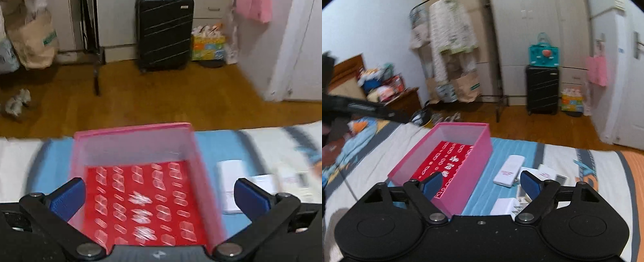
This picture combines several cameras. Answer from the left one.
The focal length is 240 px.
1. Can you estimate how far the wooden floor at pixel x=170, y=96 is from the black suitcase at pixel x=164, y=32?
Somewhere around 1.4 feet.
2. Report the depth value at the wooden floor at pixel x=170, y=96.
Around 4.8 feet.
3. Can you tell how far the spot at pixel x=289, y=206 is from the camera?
Around 0.3 feet.
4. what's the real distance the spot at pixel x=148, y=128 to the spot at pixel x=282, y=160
Roughly 1.1 feet in a straight line.
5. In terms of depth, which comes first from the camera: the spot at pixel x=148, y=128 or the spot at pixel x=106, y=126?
The nearer one is the spot at pixel x=148, y=128.
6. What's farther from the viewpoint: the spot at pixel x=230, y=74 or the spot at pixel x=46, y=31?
Looks like the spot at pixel x=230, y=74.
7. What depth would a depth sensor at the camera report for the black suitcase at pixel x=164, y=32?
That's 4.7 feet.
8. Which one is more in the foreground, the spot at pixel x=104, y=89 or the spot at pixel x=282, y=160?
I'd say the spot at pixel x=282, y=160.
